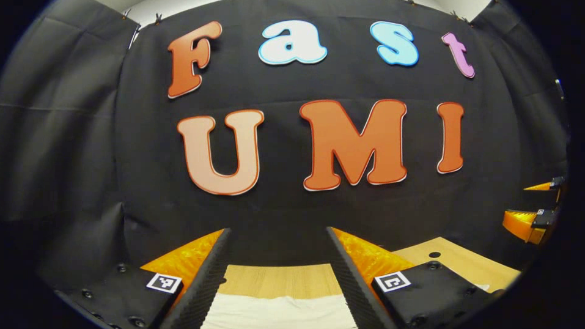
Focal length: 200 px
How far away from the viewer does point (255, 30) sit? A rough figure will do.
Answer: ~58cm.
What's the range from the camera to point (264, 217)? A rough figure will do.
Answer: ~65cm.
What is the distance between the camera and point (241, 4)? A rough figure will do.
Answer: ~57cm.
Report the depth value at point (273, 155). A rough figure will do.
Answer: ~60cm.
